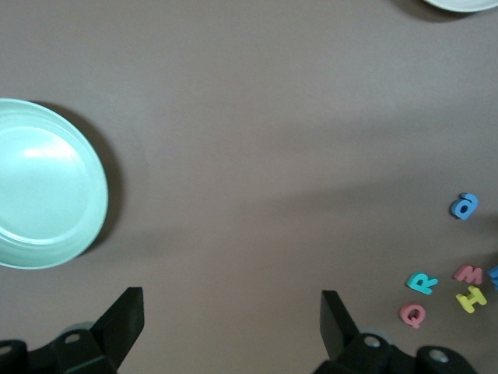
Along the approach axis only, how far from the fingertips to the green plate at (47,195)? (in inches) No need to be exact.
8 inches along the approach axis.
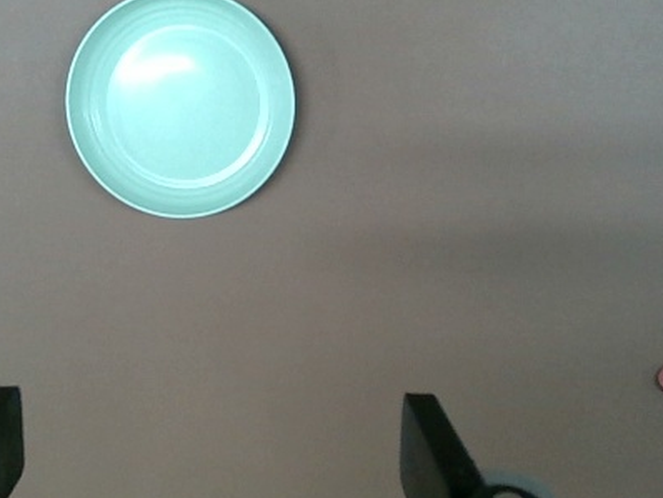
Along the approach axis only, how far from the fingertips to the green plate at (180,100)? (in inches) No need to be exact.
17 inches along the approach axis.
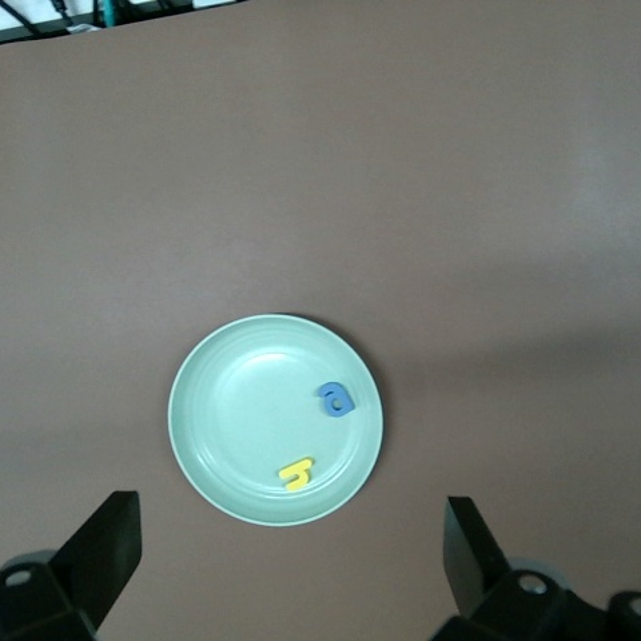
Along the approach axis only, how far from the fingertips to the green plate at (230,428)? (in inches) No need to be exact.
13 inches along the approach axis.
